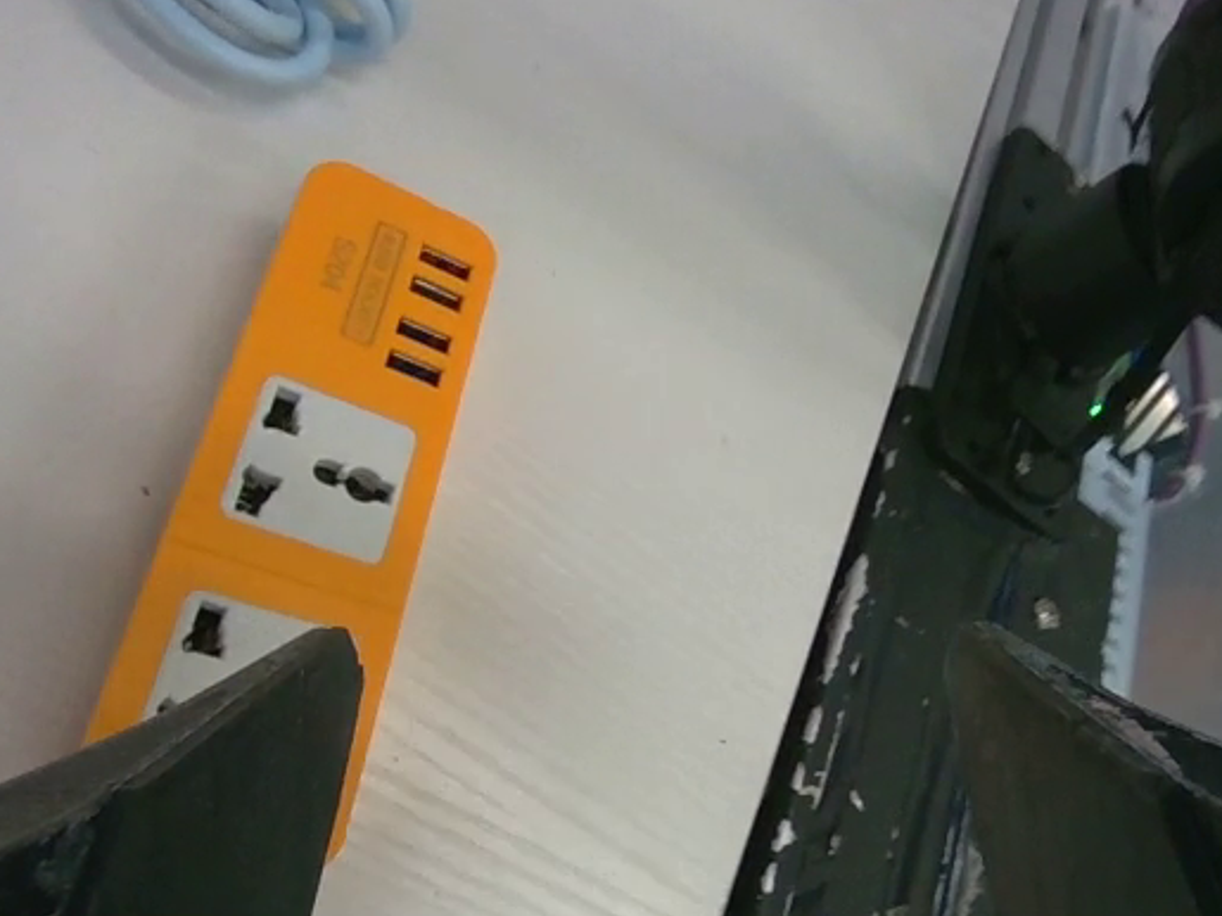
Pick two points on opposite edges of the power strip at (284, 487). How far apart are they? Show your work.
Physical size ≈ 4.8 cm
Edge pixels: (196, 453), (421, 541)
Size in the image = √((421 − 196)² + (541 − 453)²) = 242 px
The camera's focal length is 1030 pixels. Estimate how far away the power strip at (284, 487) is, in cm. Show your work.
Distance = focal length × physical size / size in the image = 1030 × 4.8 / 242 = 20.4 cm
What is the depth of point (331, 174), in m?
0.237
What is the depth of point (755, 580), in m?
0.305
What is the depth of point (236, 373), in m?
0.212
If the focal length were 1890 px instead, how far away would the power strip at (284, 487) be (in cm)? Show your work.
Distance = focal length × physical size / size in the image = 1890 × 4.8 / 242 = 37.5 cm
